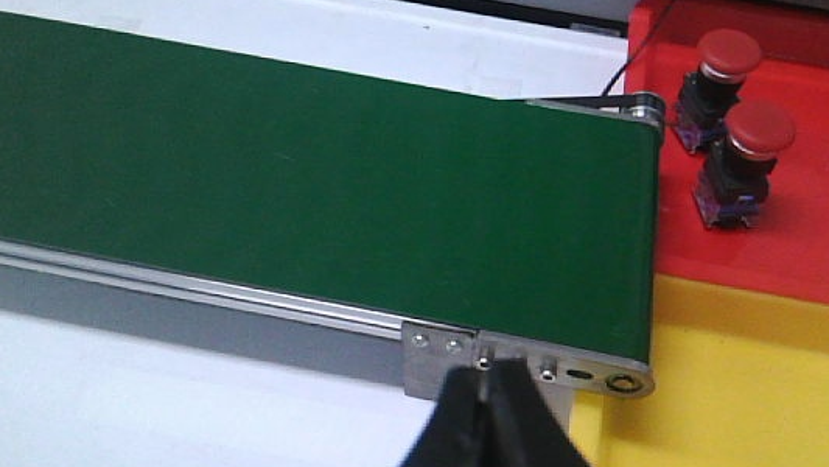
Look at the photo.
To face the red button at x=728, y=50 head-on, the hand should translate fourteen centimetres right and zero centimetres up.
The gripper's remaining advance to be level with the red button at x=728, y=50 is thirty-seven centimetres.
